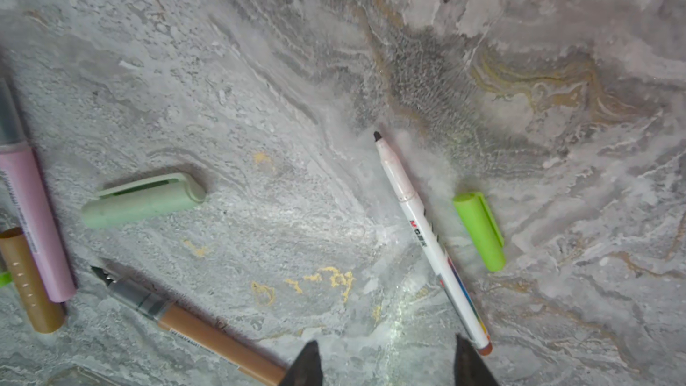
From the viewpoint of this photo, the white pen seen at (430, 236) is one hundred fifty-three millimetres away.
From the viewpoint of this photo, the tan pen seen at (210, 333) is one hundred eighty millimetres away.
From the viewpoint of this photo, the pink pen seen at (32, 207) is one hundred fifty-two millimetres away.
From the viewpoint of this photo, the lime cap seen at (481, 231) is one hundred fifty-one millimetres away.
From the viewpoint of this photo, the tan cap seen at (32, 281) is one hundred sixty-five millimetres away.
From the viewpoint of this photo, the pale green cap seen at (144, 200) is one hundred forty-nine millimetres away.
